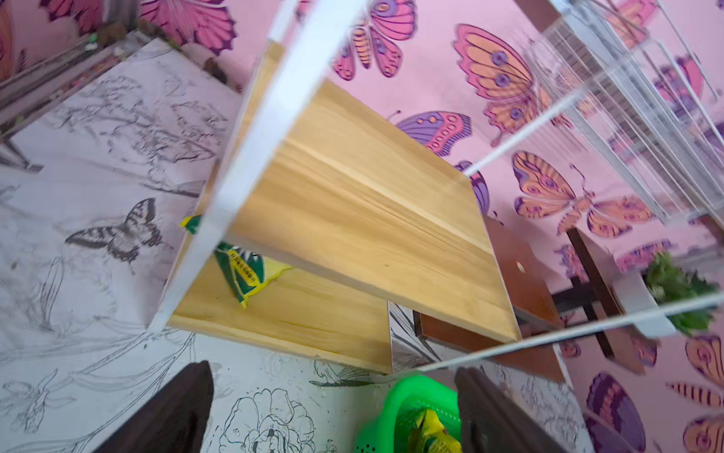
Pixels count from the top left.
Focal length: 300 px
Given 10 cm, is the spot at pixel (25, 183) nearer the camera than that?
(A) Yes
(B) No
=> B
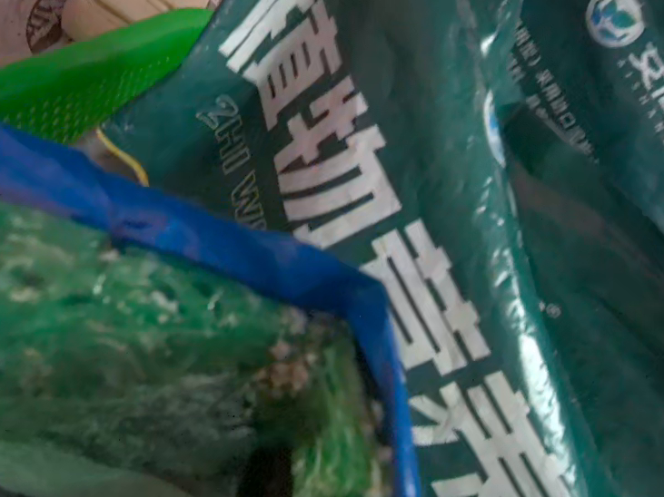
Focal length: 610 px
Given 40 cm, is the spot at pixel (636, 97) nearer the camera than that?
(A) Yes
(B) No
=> A
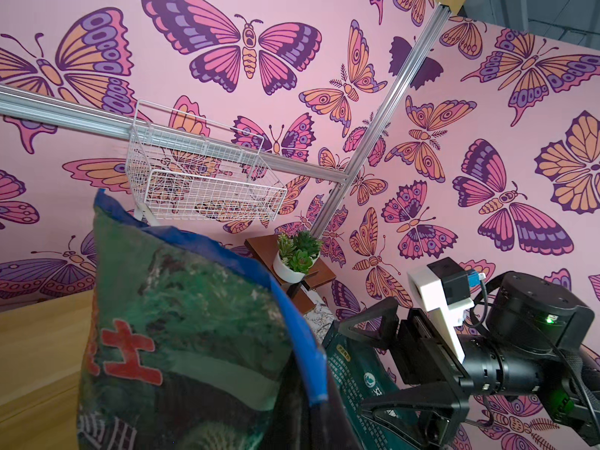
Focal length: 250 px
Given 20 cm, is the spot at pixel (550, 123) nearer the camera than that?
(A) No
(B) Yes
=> A
